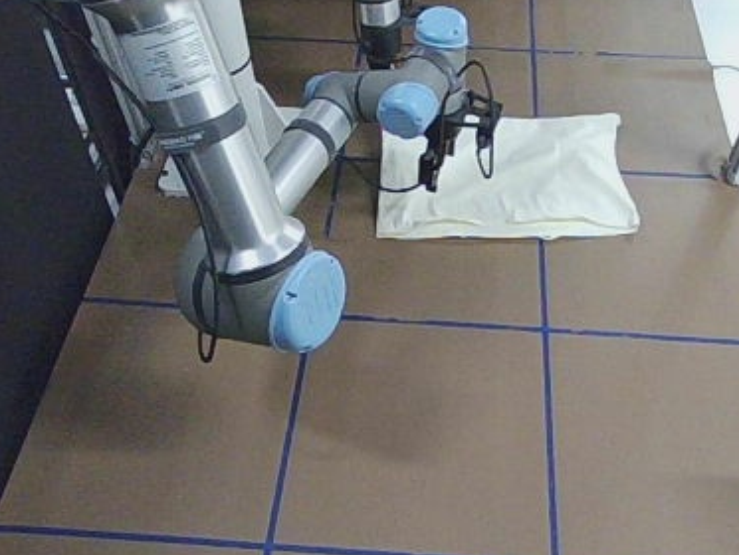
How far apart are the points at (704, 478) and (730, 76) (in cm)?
117.0
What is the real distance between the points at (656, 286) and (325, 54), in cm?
92.9
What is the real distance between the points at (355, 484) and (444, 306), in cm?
35.9
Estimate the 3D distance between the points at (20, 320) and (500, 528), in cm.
81.1
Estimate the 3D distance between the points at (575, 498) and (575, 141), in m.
0.749
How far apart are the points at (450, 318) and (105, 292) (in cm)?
60.0
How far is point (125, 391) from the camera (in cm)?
116.0
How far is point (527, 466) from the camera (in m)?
1.089
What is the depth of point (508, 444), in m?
1.108
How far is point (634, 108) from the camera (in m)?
1.577
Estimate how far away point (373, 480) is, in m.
1.075
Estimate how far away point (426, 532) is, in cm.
103.2
